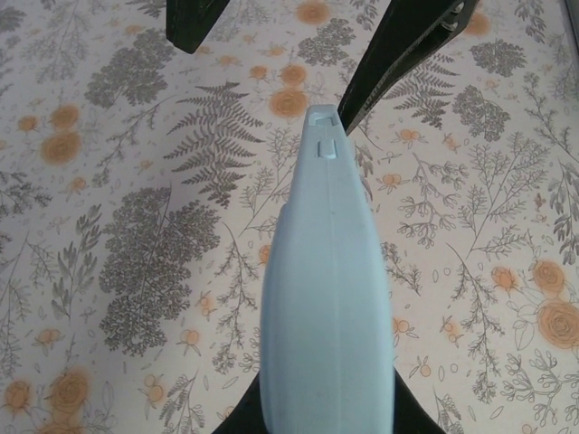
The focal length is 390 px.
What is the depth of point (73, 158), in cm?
39.3
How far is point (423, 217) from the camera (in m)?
0.362
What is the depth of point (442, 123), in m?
0.409
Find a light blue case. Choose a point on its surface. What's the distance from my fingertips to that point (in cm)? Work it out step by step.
Where the fingertips would meet: pixel (327, 357), depth ≈ 9.5 cm
Light blue case: pixel (325, 316), depth ≈ 6.0 cm
Ahead = object depth - fingertip depth = 6.0 - 9.5 = -3.5 cm
Right of the fingertips ≈ -0.1 cm
Down from the fingertips ≈ -1.9 cm
Total distance = sqrt(ahead^2 + right^2 + down^2) = sqrt((-3.5)^2 + (-0.1)^2 + (-1.9)^2) = 4.0 cm
